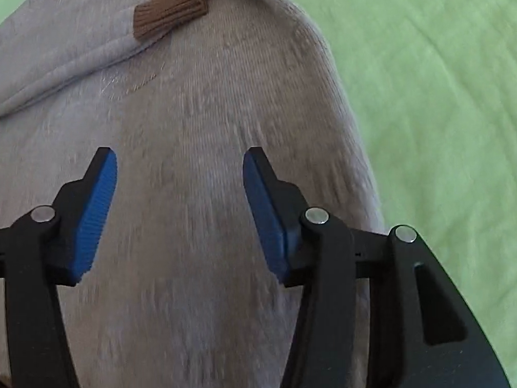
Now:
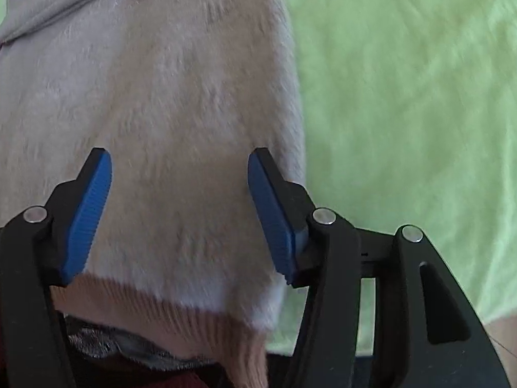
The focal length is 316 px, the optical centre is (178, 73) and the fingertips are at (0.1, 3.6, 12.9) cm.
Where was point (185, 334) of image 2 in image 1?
out of view
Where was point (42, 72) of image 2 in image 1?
[21, 181]
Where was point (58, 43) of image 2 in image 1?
[36, 145]
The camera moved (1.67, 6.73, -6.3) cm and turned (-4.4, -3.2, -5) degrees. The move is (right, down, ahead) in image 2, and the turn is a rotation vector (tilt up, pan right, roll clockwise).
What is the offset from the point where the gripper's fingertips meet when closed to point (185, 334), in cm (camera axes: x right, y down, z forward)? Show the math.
Match in image 1: out of view, so can't triangulate
Estimated depth ≈ 10.5 cm
Right of the camera ≈ 0.3 cm
Down from the camera ≈ 11.6 cm
From the fingertips = (right, down, depth) - fingertips = (0.3, 11.6, 10.5) - (0.1, 3.6, 12.9) = (0.2, 8.0, -2.4) cm
Between the fingers? no
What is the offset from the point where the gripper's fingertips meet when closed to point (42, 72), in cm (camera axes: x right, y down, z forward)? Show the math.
Match in image 1: (21, 181)
Lens distortion: too large to triangulate
Estimated depth ≈ 31.6 cm
Right of the camera ≈ -14.5 cm
Down from the camera ≈ -0.2 cm
From the fingertips = (right, down, depth) - fingertips = (-14.5, -0.2, 31.6) - (0.1, 3.6, 12.9) = (-14.6, -3.8, 18.7) cm
Between the fingers? no
